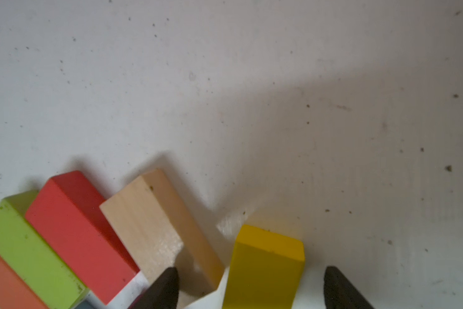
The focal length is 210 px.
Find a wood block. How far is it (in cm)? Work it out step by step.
Location: (268, 256)
Endpoints: (226, 287), (292, 302)
Span in the image = sqrt((292 - 226)^2 + (302 - 287)^2) = 68 px
Actual span ≈ 2.9 cm
Depth = focal length * actual span / span in the image = 210 * 2.9 / 68 = 9.0 cm
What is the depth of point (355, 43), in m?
0.086
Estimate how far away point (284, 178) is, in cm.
9.7
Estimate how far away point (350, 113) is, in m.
0.089
